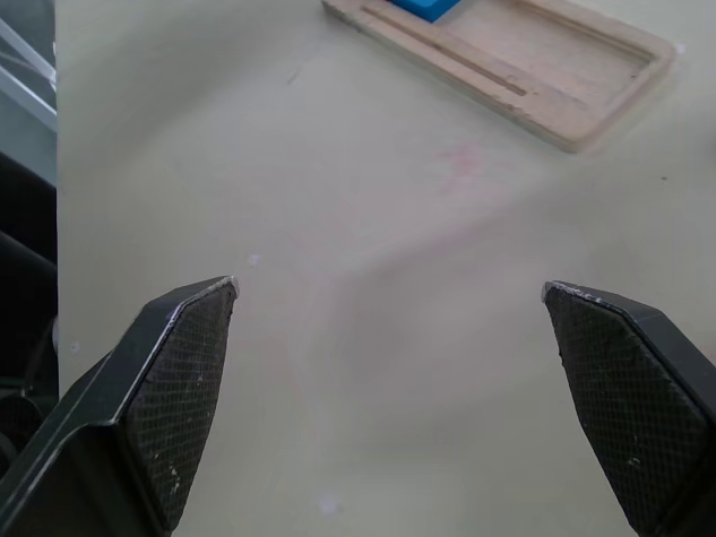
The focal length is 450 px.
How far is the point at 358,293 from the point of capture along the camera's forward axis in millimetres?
167

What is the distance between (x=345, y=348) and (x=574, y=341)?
0.277 ft

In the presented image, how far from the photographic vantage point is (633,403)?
0.07 m

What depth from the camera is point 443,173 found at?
0.18 m

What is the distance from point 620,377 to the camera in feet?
0.24

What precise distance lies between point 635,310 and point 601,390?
1.5 cm

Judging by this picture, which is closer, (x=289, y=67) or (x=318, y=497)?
(x=318, y=497)

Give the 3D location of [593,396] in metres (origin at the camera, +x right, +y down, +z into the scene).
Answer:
(0.043, 0.023, 0.081)

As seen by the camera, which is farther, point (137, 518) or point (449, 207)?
point (449, 207)

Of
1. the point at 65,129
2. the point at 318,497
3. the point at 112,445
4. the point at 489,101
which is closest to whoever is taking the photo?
the point at 112,445

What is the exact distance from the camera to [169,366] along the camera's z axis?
0.07m

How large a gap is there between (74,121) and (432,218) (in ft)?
0.84

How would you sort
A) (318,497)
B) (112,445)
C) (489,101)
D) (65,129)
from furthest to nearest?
(65,129) > (489,101) > (318,497) > (112,445)

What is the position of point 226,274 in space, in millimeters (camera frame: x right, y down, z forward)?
(-56, 2, 190)

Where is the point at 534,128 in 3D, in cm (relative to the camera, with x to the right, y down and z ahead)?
(6.8, -5.4, 17.0)

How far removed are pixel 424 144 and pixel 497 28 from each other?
0.07 metres

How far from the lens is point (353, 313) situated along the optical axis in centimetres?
16.4

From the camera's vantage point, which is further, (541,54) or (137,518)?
(541,54)

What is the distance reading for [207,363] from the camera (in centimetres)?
8.1

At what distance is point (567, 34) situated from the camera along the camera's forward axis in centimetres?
19.2

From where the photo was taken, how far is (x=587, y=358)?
0.08m

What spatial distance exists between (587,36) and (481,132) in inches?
2.61

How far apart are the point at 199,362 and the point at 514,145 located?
0.14 meters
